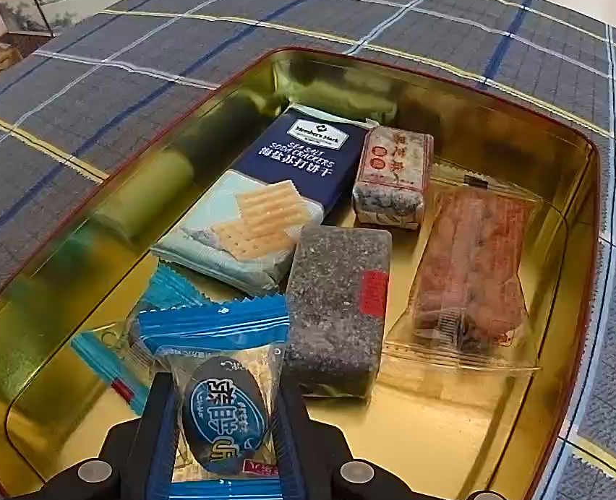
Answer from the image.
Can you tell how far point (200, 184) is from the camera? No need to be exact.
It's roughly 221 mm from the lens.
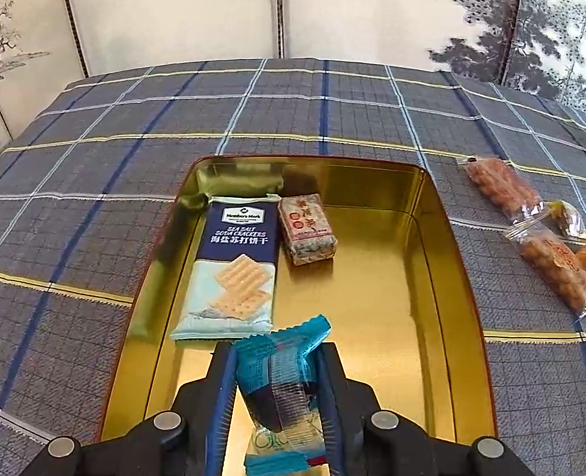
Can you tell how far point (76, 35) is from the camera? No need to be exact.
It's roughly 655 mm from the lens.
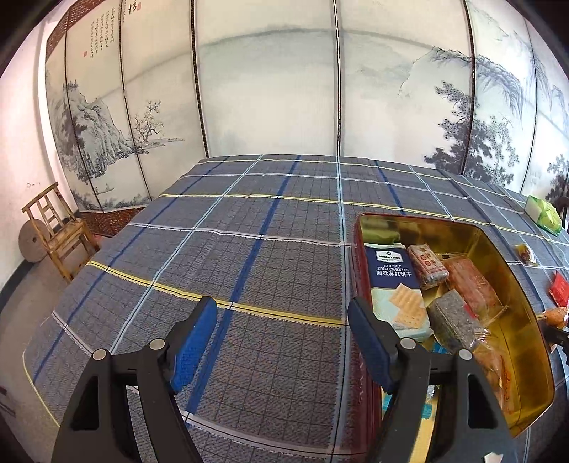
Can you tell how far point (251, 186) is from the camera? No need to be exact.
It's roughly 413 mm from the lens.
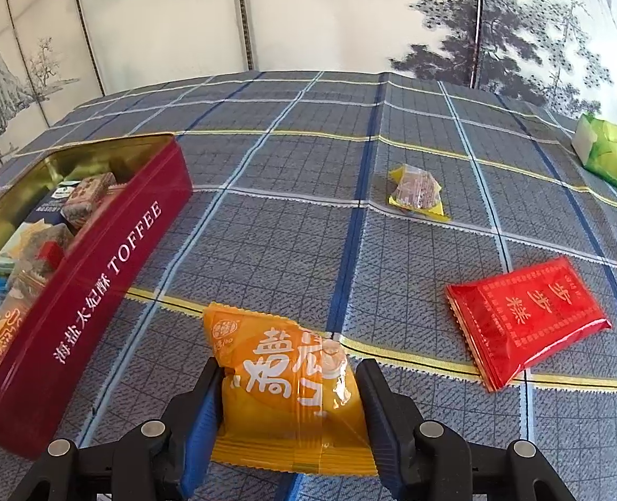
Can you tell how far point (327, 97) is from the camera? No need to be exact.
It's roughly 407 mm from the lens.
